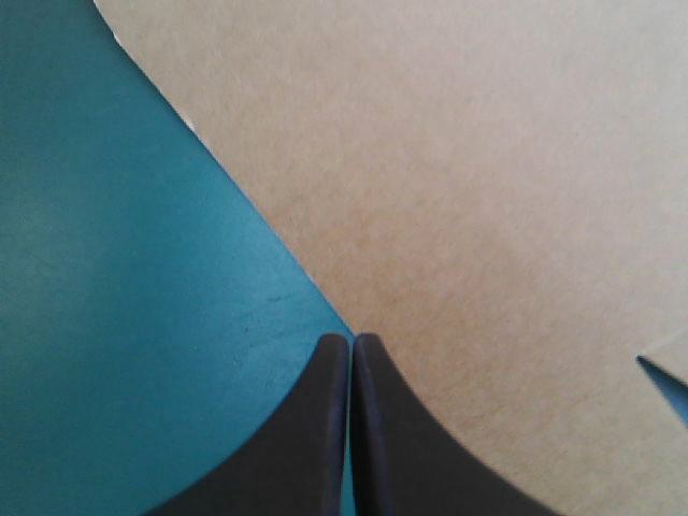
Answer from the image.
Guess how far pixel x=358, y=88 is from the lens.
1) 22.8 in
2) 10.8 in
2
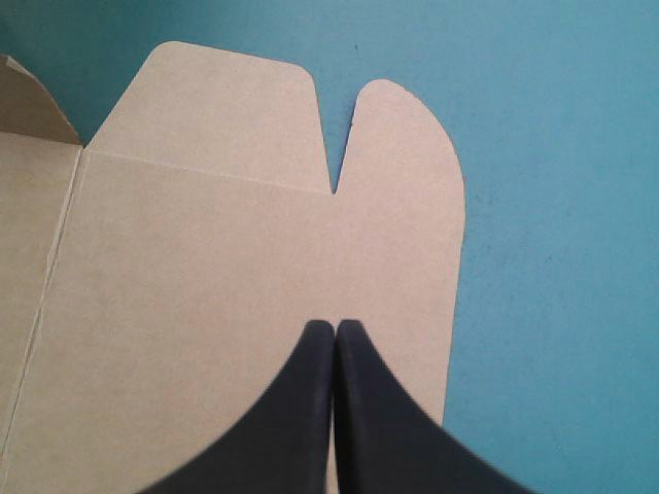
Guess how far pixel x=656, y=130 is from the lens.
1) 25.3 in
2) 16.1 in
2
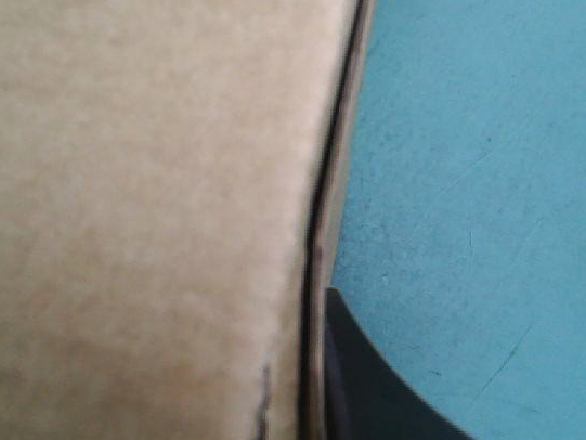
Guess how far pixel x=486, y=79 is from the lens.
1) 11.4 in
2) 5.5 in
1
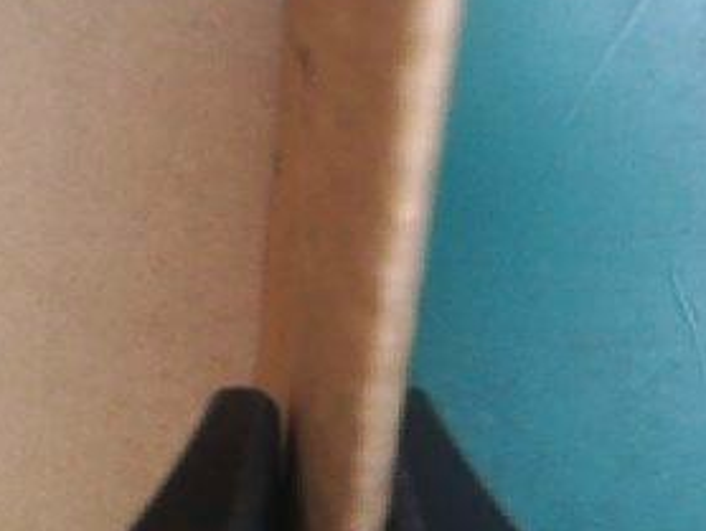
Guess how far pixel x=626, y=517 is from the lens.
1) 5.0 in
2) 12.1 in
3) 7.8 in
3
